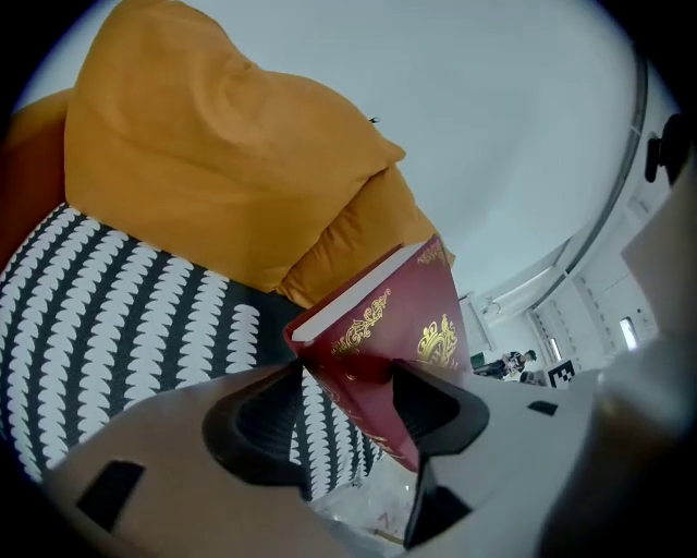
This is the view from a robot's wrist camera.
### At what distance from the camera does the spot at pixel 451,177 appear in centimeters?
37.8cm.

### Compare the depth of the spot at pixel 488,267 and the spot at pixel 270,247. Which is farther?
The spot at pixel 488,267.

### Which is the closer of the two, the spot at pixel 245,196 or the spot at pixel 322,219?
The spot at pixel 245,196.

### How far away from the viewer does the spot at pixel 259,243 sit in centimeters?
20.6cm.

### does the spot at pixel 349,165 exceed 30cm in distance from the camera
Nope.

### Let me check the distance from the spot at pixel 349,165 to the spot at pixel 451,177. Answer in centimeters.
39.3cm.

